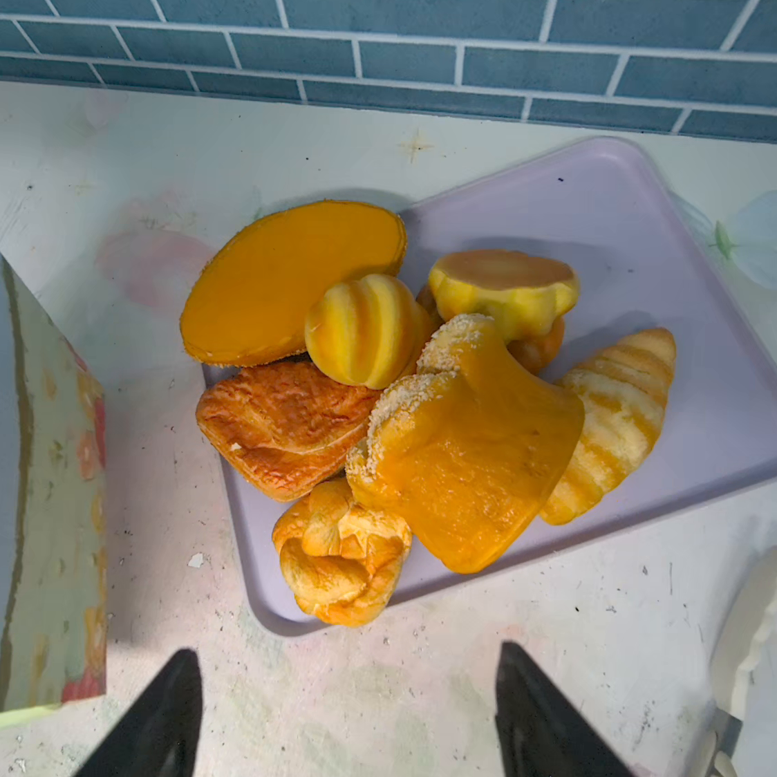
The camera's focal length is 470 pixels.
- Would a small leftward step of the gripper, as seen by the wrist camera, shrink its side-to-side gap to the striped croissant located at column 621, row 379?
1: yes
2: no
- 2
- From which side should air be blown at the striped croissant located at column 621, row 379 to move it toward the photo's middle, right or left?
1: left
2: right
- 2
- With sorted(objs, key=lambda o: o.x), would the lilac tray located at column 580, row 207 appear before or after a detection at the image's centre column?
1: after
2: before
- 1
